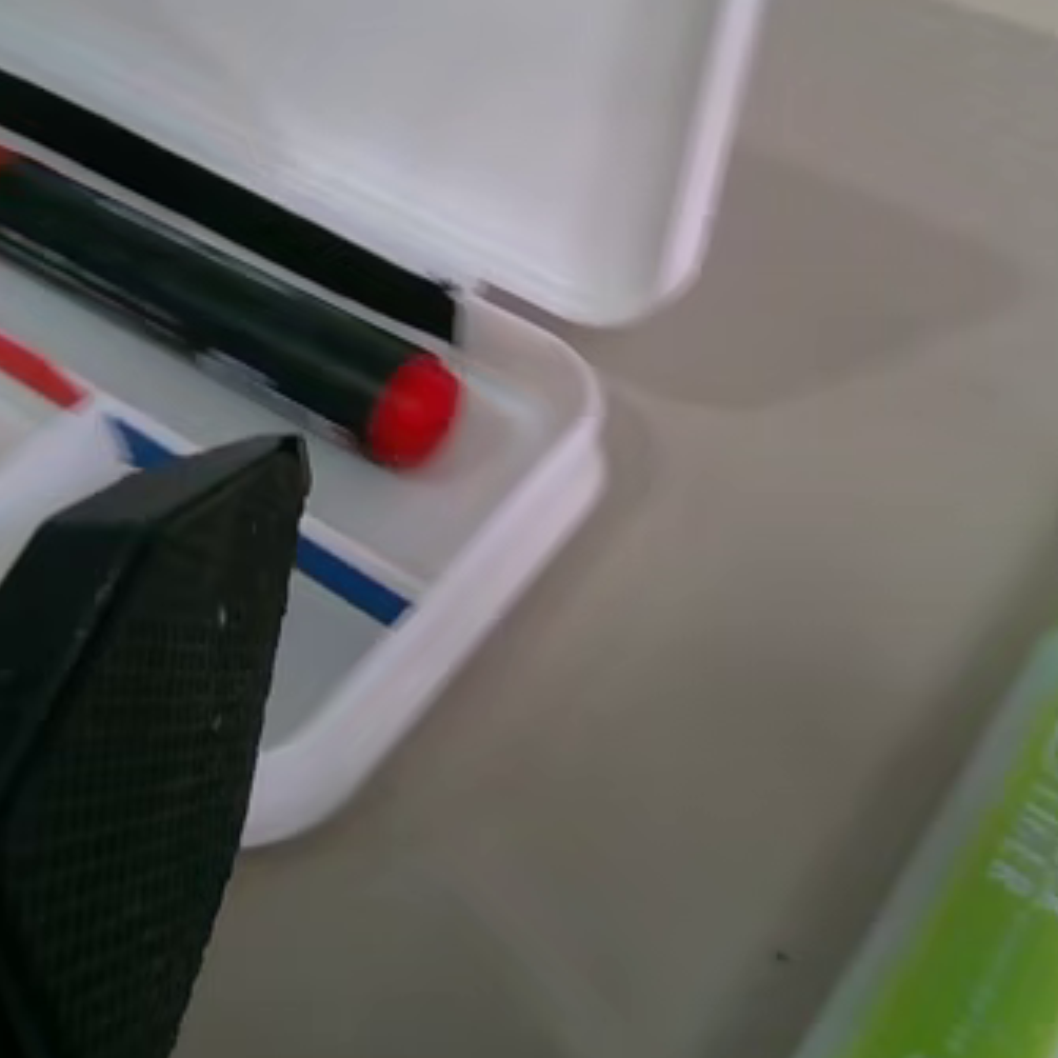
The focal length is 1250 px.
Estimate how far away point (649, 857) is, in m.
0.146
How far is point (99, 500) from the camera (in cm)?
8.1
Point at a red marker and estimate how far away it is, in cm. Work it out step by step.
Position in the image: (254, 333)
Endpoints: (135, 327), (182, 234)
Apparent span = √((182 - 135)² + (327 - 234)²) = 104 px
Actual span ≈ 1.7 cm
Distance = focal length · actual span / apparent span = 1250 · 1.7 / 104 = 20.4 cm
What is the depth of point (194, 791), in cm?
7.7
